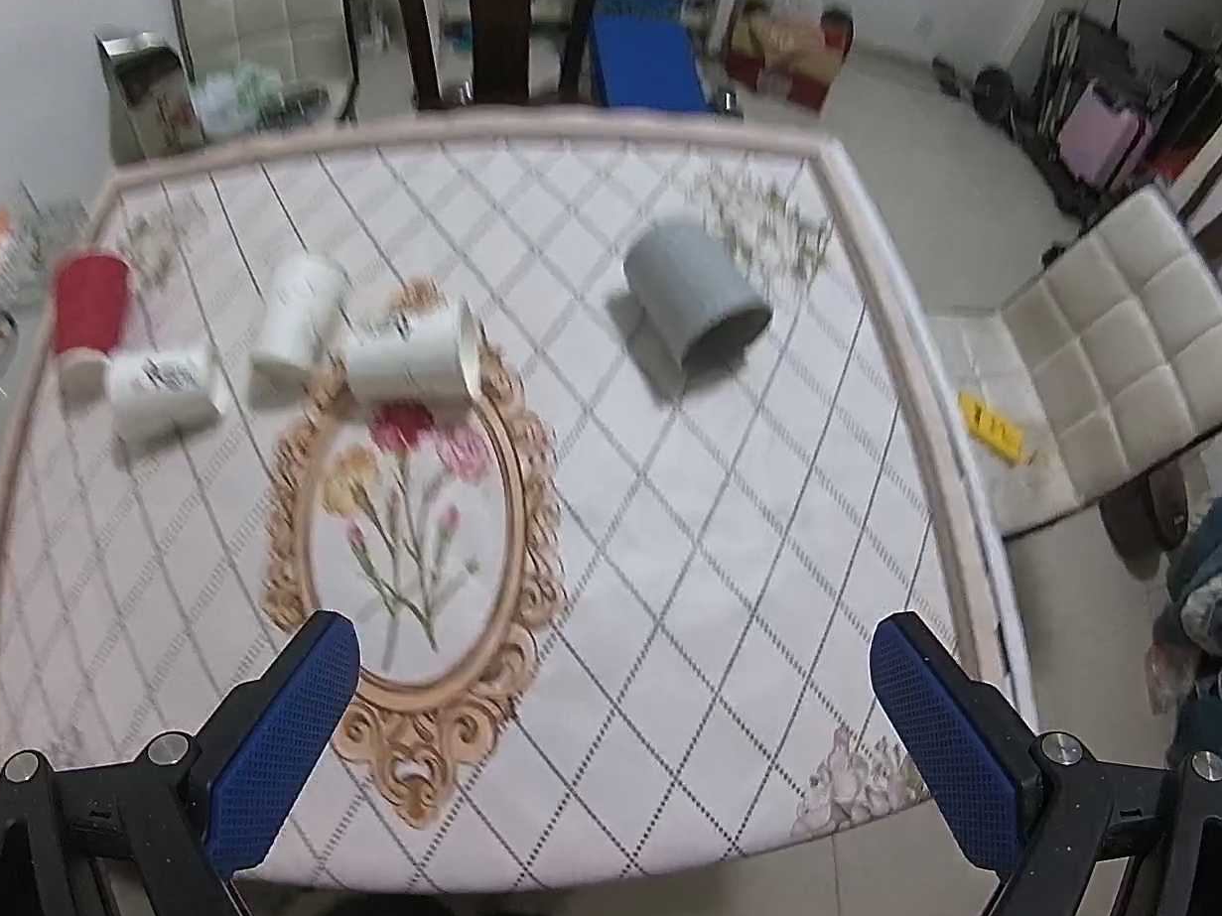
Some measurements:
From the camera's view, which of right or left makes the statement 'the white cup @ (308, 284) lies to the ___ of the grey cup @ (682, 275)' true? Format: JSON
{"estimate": "left"}
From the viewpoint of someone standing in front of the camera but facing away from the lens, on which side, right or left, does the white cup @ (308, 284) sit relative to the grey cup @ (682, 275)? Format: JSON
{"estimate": "left"}
